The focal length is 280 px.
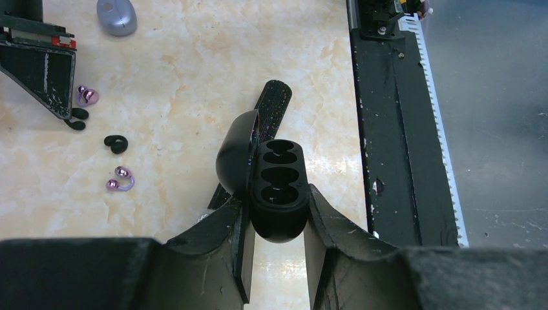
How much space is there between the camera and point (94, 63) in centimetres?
37.6

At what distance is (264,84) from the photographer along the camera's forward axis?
0.403 metres

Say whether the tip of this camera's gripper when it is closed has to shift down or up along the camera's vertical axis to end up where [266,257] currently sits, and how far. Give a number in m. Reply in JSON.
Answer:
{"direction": "down", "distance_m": 0.098}

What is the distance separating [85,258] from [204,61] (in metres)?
0.407

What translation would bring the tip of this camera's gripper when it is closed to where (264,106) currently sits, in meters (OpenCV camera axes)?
(-0.018, -0.081, 0.205)

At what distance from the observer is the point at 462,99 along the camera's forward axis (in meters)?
0.442

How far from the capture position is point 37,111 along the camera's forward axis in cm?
34.0

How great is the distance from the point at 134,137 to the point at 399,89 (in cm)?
38.4

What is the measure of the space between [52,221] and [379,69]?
477 mm

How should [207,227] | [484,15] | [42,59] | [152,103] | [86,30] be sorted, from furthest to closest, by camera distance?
[484,15], [86,30], [152,103], [42,59], [207,227]

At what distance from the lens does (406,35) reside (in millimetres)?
470

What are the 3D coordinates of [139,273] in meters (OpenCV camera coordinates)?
(-0.016, 0.014, 0.032)

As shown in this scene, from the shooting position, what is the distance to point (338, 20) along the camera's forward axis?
18.56 inches

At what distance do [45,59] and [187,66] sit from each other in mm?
159

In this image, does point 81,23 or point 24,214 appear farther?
point 81,23

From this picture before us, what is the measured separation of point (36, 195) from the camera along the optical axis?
30.7 centimetres

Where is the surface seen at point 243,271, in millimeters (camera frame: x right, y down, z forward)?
(-11, 36, 87)

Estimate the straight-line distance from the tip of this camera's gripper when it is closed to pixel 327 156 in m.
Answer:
0.238

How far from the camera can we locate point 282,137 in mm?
377

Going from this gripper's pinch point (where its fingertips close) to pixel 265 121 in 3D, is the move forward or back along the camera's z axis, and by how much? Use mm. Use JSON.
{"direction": "forward", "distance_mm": 196}

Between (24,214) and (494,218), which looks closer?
(24,214)

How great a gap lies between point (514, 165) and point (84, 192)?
58.0 centimetres

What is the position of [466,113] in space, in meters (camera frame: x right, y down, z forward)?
(0.293, -0.064, 0.432)

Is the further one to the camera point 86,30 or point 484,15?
point 484,15

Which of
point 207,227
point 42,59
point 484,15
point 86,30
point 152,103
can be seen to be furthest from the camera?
point 484,15

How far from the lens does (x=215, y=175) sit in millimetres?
345

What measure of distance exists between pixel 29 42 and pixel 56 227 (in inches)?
7.44
